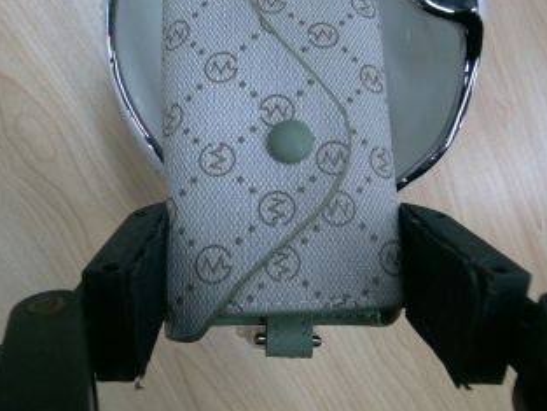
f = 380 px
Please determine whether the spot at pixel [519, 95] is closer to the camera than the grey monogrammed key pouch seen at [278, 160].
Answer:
No.
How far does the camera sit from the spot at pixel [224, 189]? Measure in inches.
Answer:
About 3.2 inches.
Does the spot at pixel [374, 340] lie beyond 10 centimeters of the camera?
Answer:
Yes.
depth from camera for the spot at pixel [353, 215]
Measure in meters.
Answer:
About 0.085 meters.
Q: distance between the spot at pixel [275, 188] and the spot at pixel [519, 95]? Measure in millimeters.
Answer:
About 290 millimeters.
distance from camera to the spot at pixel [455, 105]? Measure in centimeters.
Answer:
About 13.5 centimeters.
